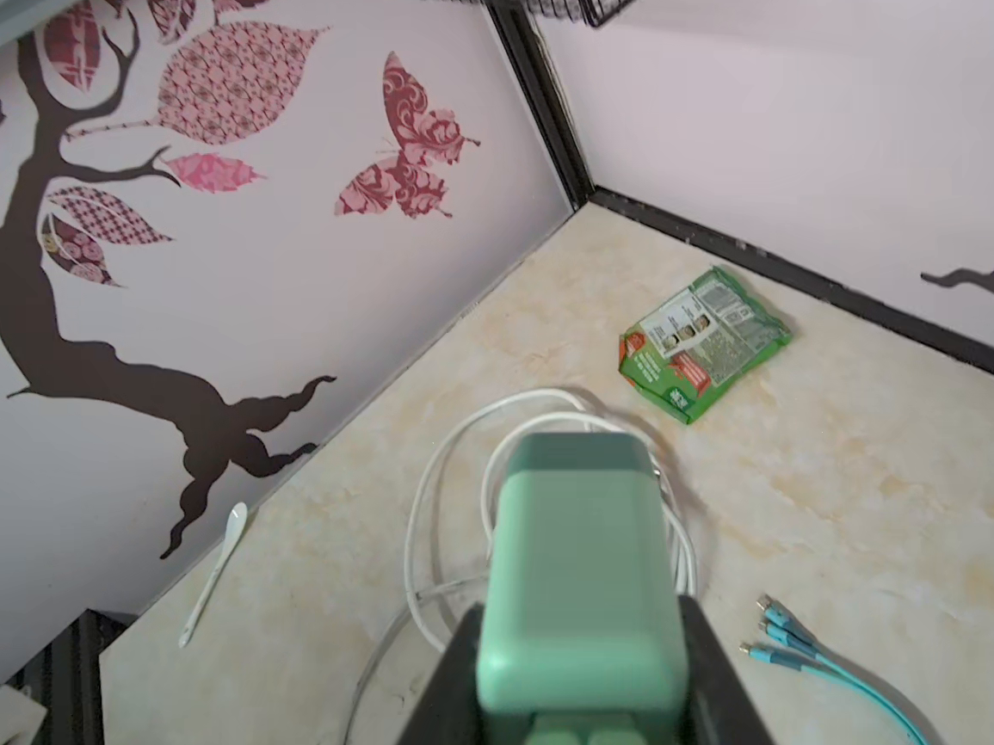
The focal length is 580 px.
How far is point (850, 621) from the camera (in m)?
0.38
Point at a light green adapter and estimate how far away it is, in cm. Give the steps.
Position in the image: (583, 672)
Edges: (480, 637), (682, 637)
Size in the image = 682 - 480 = 202 px
Actual size: about 2.5 cm
Distance from the camera = focal length * actual size / size in the image = 580 * 2.5 / 202 = 7.2 cm
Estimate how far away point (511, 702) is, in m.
0.07
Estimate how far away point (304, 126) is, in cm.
59.5
